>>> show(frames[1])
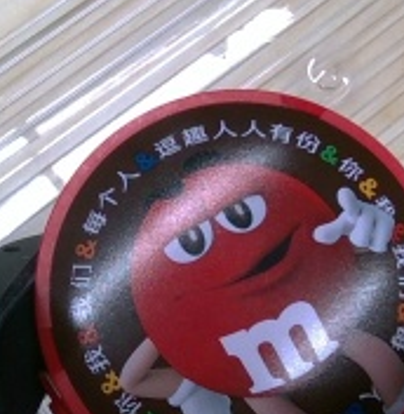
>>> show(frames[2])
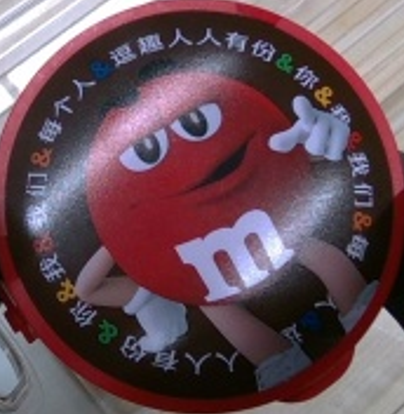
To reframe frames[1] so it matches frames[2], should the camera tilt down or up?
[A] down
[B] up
[A]
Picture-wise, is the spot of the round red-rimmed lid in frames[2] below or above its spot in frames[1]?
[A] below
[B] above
[B]
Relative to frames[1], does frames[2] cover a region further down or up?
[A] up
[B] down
[B]
